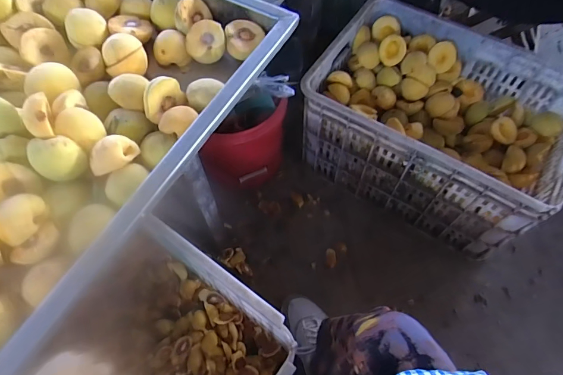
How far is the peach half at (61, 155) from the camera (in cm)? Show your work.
Edges: (27, 158), (88, 158)
True span ≈ 7.2 cm
Span in pixels = 88 - 27 = 61 px
Focal length ≈ 360 px
Depth = focal length · true span / span in pixels = 360 · 7.2 / 61 = 42.5 cm
